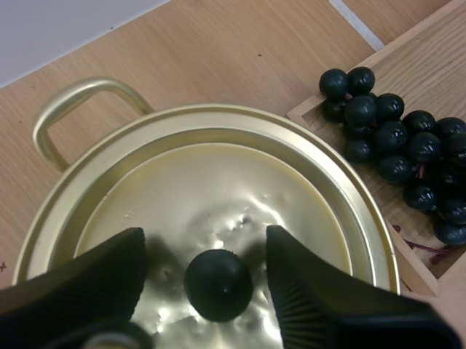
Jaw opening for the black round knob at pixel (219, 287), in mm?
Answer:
27 mm
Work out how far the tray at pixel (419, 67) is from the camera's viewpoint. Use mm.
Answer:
250 mm
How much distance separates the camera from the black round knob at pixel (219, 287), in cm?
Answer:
10.3 cm
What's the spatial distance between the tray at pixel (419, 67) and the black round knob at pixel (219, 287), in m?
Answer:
0.263 m
